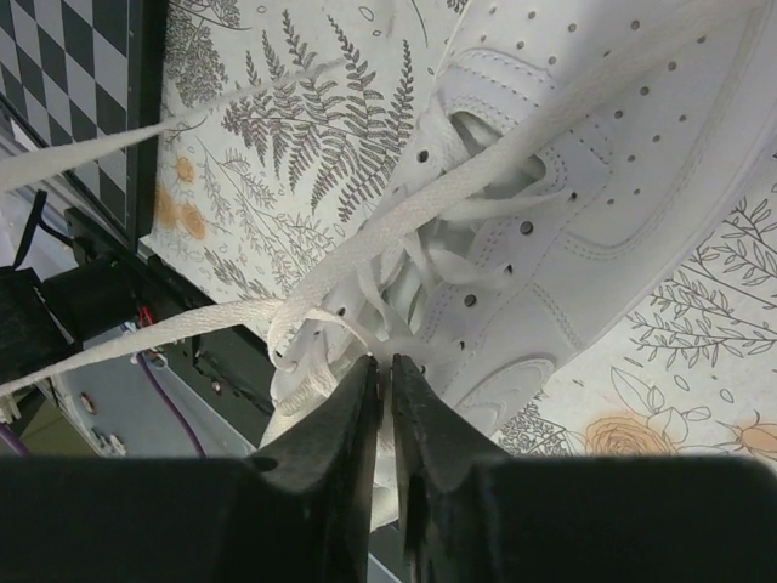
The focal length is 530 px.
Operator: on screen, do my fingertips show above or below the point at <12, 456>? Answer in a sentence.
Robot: The fingertips appear above the point at <12, 456> in the photo.
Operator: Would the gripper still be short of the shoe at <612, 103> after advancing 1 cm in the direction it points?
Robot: Yep.
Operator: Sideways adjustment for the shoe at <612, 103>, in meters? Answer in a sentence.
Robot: The arm's lateral step to align the jaws with the shoe at <612, 103> is 0.054 m right.
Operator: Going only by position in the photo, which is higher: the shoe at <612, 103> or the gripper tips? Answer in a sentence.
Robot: In the photo, the shoe at <612, 103> appears higher than the gripper tips.
